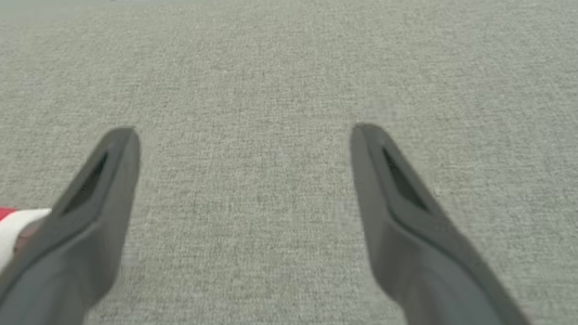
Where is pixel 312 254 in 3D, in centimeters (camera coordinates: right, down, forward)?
(0.8, 3.4, 20.8)

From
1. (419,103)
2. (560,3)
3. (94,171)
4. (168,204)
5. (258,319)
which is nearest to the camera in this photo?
(94,171)

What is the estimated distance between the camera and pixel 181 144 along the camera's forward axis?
25.4 cm

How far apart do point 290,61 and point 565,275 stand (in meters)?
0.170

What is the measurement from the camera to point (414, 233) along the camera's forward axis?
85 millimetres

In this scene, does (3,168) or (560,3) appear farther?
(560,3)

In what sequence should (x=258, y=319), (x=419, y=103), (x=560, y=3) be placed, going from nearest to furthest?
1. (x=258, y=319)
2. (x=419, y=103)
3. (x=560, y=3)

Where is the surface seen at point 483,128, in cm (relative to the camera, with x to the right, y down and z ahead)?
(8.8, -1.6, 25.5)

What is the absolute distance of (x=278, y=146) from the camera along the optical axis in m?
0.249

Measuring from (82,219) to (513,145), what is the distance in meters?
0.210

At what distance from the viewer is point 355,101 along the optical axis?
0.272m

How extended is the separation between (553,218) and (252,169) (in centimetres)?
11.9

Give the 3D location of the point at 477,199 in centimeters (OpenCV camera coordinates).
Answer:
(7.4, 1.4, 22.4)

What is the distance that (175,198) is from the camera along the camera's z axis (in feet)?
0.754

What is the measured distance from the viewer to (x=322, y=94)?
27.7 centimetres

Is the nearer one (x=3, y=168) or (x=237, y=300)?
(x=237, y=300)

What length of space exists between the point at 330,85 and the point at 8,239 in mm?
180

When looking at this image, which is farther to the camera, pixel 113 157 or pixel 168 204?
pixel 168 204

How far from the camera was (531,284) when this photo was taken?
19.7cm

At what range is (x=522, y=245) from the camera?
0.209 meters

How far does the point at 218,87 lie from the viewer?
289mm

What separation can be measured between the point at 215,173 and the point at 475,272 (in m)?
0.171

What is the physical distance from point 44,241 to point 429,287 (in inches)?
2.18
